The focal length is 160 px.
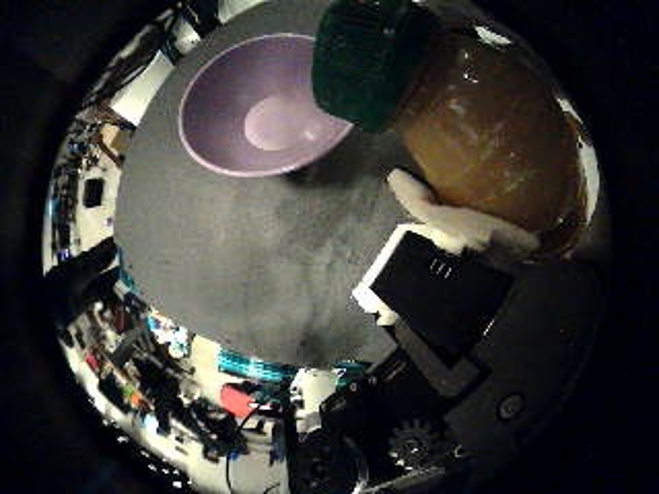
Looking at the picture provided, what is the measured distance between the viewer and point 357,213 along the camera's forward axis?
0.681 feet

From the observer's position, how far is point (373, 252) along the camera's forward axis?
0.22 m

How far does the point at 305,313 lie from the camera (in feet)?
0.74

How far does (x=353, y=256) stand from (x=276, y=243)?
10.2 cm

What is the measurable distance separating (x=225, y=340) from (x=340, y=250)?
254 millimetres

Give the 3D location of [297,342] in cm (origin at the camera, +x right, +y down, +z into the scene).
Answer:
(-5.6, 16.4, 23.6)

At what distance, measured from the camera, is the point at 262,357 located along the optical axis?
23.5cm

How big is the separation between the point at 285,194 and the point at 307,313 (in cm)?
17.0

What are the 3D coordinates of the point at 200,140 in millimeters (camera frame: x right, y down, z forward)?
(-110, -86, 96)

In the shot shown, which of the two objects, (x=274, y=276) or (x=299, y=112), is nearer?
(x=299, y=112)

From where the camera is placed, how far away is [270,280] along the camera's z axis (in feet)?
0.69

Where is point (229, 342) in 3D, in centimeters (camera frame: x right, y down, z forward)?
(-17.7, 17.4, 22.1)

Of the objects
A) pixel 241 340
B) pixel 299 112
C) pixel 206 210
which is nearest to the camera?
pixel 299 112

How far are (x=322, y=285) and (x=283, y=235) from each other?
0.281ft

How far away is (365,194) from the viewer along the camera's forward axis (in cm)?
20.4

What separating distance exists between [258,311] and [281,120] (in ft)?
0.83

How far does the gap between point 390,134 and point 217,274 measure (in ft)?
1.03

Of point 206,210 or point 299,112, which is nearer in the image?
point 299,112

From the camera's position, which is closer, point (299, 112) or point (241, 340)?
point (299, 112)

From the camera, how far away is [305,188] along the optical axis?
0.631ft

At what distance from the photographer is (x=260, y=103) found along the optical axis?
138 millimetres

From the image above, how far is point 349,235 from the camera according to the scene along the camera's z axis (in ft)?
0.70

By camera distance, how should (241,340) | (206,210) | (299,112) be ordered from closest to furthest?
(299,112) → (206,210) → (241,340)
